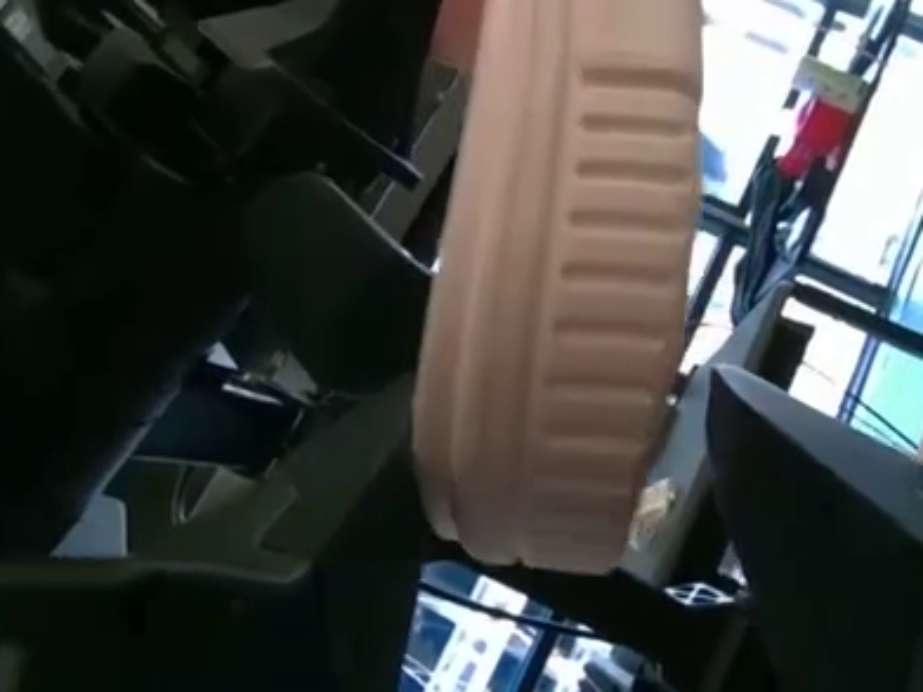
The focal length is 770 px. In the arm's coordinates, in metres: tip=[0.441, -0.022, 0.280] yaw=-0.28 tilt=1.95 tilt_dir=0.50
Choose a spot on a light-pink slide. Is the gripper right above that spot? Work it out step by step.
Light-pink slide: at (572, 5)
Where the gripper would land: (584, 397)
Offset right in the picture ≈ 0.021 m
Offset up in the picture ≈ -0.047 m, ignoring height (the point only appears above the landing spot because of the viewpoint)
Picture right, in the arm's axes = (cos(yaw), sin(yaw)) = (cos(-0.28), sin(-0.28)) = (0.961, -0.276)
Picture up, in the arm's axes = (-sin(yaw), cos(yaw)) = (0.276, 0.961)
Move = offset right × picture right + offset up × picture up = 0.021 × (0.961, -0.276) + (-0.047) × (0.276, 0.961) = (0.007, -0.051) m
Goal = tip + move = (0.441, -0.022) + (0.007, -0.051) = (0.448, -0.073) m
Distance to move = √(0.007² + (-0.051)²) = 0.051 m
Lined up (within 0.02 m)? 0.051 ≥ 0.02, so no
